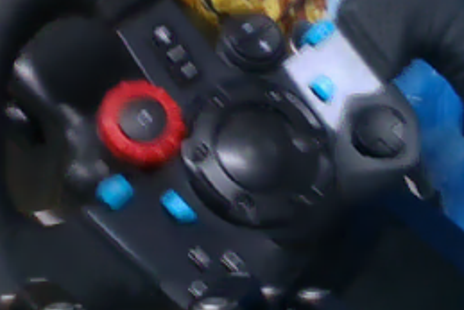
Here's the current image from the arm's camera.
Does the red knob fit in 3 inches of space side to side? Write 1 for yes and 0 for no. 1
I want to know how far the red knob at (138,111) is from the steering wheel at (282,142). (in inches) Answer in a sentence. It comes to 2.7 inches.
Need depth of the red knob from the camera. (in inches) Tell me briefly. Close to 13.7 inches.
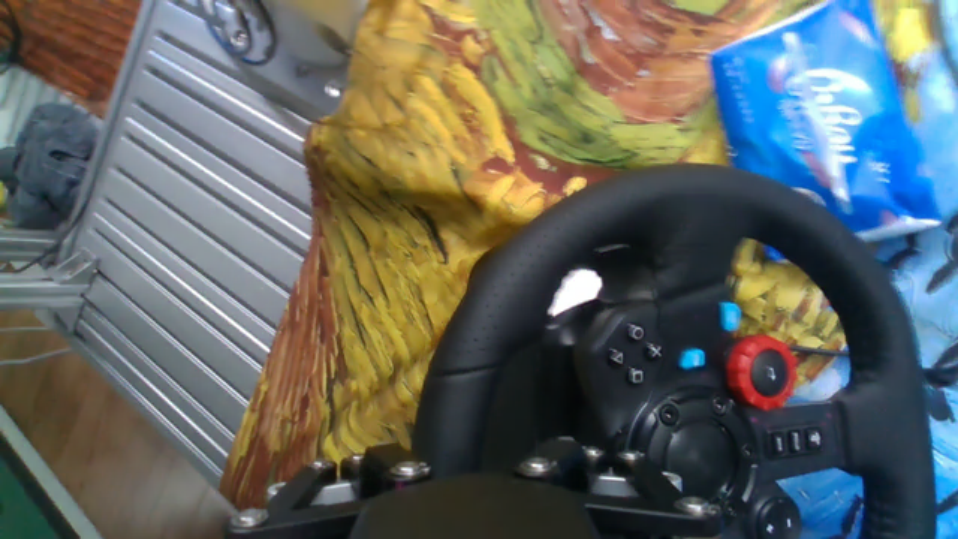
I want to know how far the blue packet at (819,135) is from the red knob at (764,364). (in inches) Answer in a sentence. It comes to 6.3 inches.
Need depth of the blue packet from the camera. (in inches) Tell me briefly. Close to 16.1 inches.
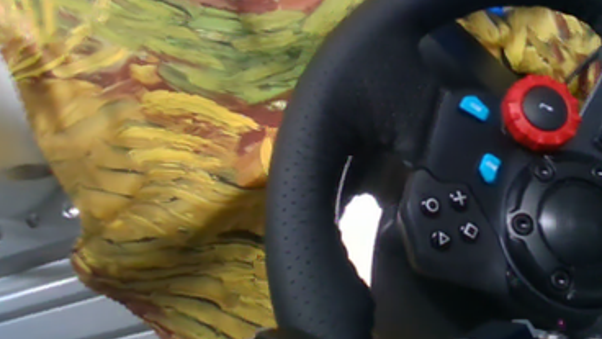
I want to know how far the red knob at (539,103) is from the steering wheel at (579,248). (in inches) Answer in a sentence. It comes to 2.6 inches.
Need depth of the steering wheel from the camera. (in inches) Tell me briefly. Close to 12.9 inches.
